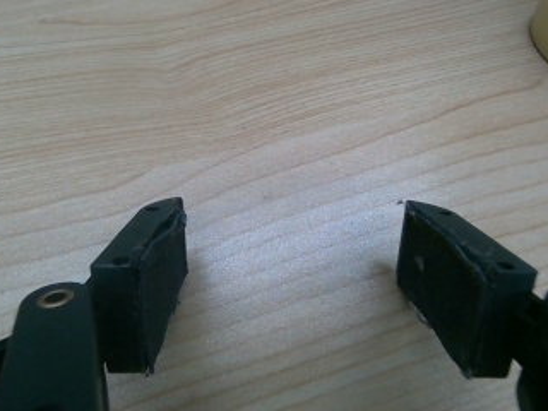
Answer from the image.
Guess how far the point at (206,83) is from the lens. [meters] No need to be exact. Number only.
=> 0.14
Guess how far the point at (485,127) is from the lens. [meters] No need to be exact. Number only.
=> 0.14
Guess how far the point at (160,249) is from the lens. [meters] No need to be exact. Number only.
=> 0.07
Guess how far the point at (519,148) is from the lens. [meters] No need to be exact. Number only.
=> 0.13
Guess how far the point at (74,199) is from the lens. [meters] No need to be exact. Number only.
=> 0.12
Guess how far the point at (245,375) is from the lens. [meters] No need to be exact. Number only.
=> 0.09
